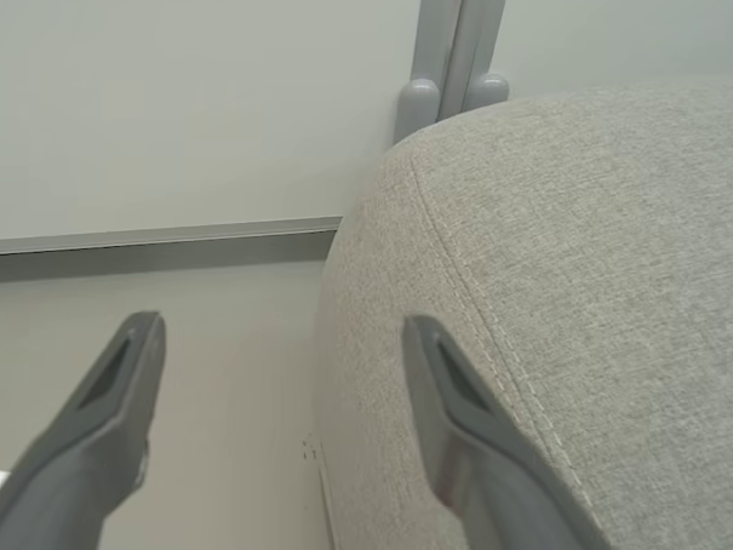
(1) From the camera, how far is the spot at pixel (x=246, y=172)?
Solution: 23.3 inches.
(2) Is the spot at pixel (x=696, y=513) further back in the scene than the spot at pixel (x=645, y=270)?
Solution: No.
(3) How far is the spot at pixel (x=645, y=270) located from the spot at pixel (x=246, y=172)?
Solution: 17.5 inches.
